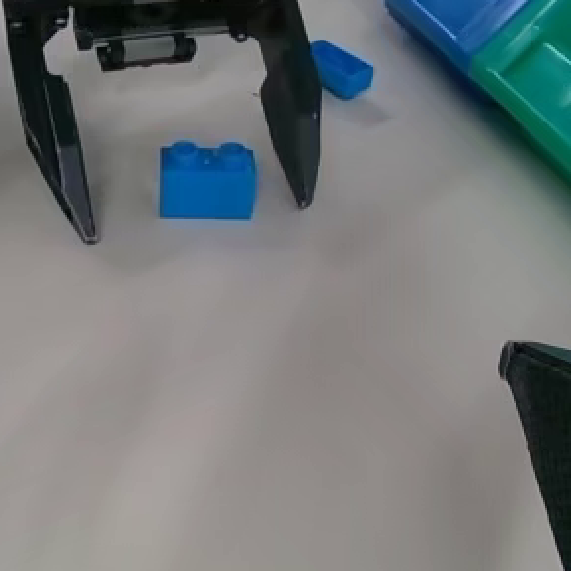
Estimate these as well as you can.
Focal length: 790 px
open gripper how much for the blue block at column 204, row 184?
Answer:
The real-world width of the blue block at column 204, row 184 is close to 3.1 cm.
